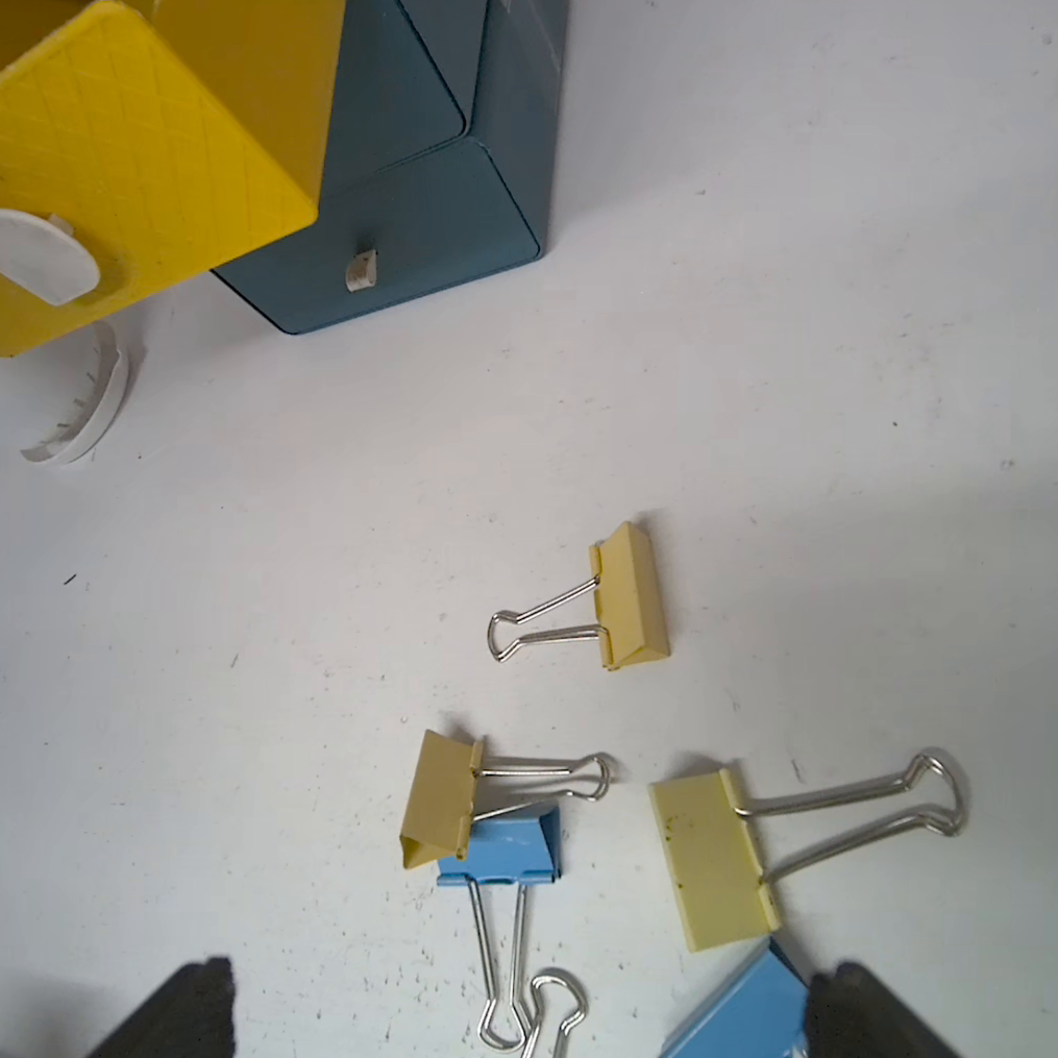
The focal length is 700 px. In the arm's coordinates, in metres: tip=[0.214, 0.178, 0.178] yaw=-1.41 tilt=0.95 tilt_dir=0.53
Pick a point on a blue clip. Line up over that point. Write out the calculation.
Blue clip: pixel (736, 1043)
Going straight down, the gripper lands at: (739, 948)
Error right in the image ≈ -0.003 m
Error up in the image ≈ -0.026 m
Image right, in the arm's axes = (cos(yaw), sin(yaw)) = (cos(-1.41), sin(-1.41)) = (0.160, -0.987)
Image up, in the arm's axes = (-sin(yaw), cos(yaw)) = (0.987, 0.160)
Move = error right × image right + error up × image up = -0.003 × (0.160, -0.987) + (-0.026) × (0.987, 0.160) = (-0.026, -0.001) m
New position = tip + move = (0.214, 0.178) + (-0.026, -0.001) = (0.188, 0.177) m
Length of the move = √((-0.026)² + (-0.001)²) = 0.026 m
Lined up before the move (within 0.02 m)? 0.026 ≥ 0.02, so no
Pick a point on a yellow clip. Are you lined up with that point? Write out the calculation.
Yellow clip: pixel (632, 632)
Going straight down, the gripper lands at: (739, 948)
Error right in the image ≈ -0.029 m
Error up in the image ≈ 0.105 m
Image right, in the arm's axes = (cos(yaw), sin(yaw)) = (cos(-1.41), sin(-1.41)) = (0.160, -0.987)
Image up, in the arm's axes = (-sin(yaw), cos(yaw)) = (0.987, 0.160)
Move = error right × image right + error up × image up = -0.029 × (0.160, -0.987) + 0.105 × (0.987, 0.160) = (0.099, 0.045) m
New position = tip + move = (0.214, 0.178) + (0.099, 0.045) = (0.313, 0.223) m
Length of the move = √(0.099² + 0.045²) = 0.109 m
Lined up (within 0.02 m)? 0.109 ≥ 0.02, so no
